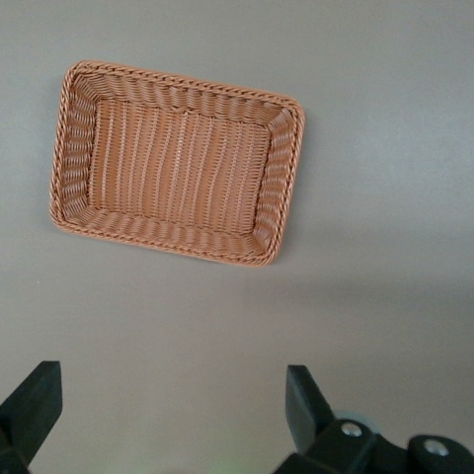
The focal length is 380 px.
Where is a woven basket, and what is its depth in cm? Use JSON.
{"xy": [172, 163], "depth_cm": 60.3}
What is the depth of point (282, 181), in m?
0.546
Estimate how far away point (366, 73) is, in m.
0.575
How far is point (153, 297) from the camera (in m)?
0.643
